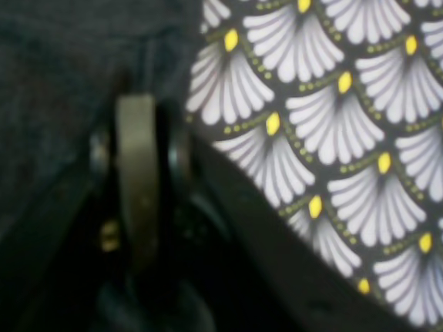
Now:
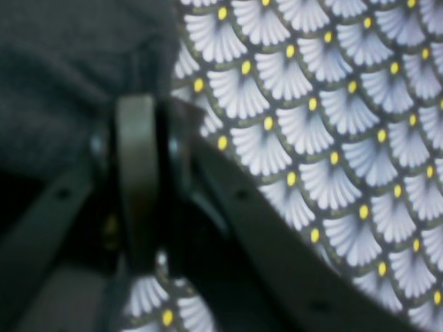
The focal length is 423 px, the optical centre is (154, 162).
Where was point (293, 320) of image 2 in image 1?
on the gripper
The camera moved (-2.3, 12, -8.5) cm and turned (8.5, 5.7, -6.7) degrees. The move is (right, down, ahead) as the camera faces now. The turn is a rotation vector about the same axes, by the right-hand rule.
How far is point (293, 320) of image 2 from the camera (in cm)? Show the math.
In image 1: it moves with the camera, so can't triangulate
Depth by eye ≈ 5.5 cm
